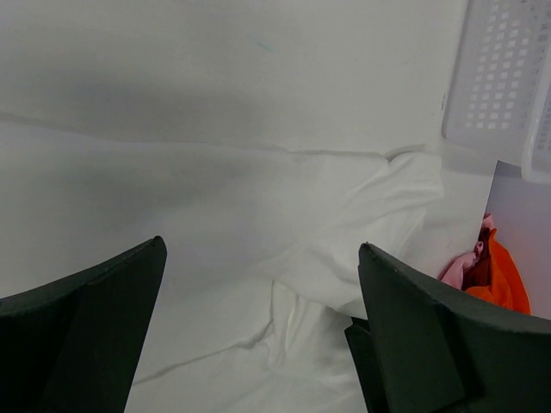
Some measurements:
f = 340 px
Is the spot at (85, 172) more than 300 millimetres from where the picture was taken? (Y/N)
N
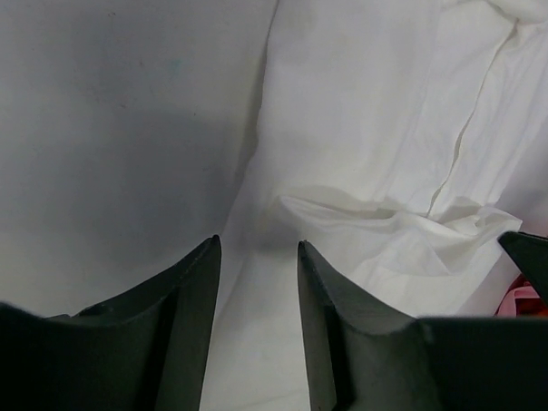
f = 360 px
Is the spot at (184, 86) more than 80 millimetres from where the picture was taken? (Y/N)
Y
